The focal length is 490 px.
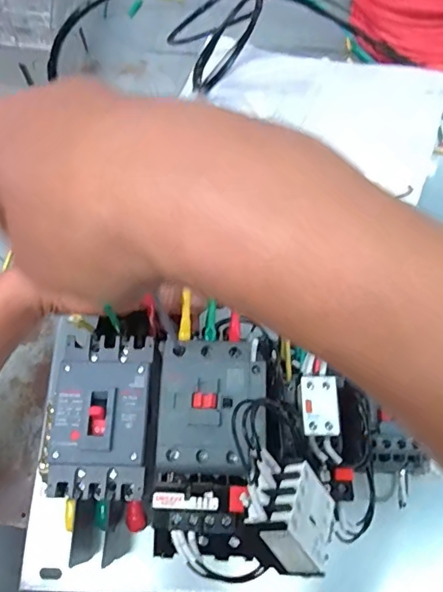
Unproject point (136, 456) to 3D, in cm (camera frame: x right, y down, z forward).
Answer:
(-6.5, 12.3, 36.8)

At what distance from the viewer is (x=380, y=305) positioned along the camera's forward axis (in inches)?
4.36

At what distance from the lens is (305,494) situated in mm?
271

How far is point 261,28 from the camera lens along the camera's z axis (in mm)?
626

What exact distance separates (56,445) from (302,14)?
565 millimetres

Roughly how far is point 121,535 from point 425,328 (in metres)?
0.371

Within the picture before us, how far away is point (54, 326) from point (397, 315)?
16.98 inches

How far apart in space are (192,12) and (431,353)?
491 millimetres

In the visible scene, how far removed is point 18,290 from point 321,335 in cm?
29.3

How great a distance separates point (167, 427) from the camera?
1.097ft

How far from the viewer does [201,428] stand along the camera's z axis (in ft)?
1.088

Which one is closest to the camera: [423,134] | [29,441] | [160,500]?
[160,500]

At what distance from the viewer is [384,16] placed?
63.1 cm

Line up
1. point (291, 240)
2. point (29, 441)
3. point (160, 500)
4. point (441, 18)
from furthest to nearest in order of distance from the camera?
point (441, 18) > point (29, 441) > point (160, 500) > point (291, 240)

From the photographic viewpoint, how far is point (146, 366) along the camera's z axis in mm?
398

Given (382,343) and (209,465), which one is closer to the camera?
(382,343)

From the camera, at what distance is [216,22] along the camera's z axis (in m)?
0.518

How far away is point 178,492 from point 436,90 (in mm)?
509

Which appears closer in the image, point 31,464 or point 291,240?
point 291,240

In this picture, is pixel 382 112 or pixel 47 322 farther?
pixel 382 112

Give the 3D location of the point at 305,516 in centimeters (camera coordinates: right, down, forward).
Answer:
(4.6, 12.1, 26.5)

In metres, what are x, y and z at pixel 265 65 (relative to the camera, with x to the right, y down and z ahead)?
(0.052, -0.275, 0.614)

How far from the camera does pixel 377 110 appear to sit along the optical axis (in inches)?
21.92
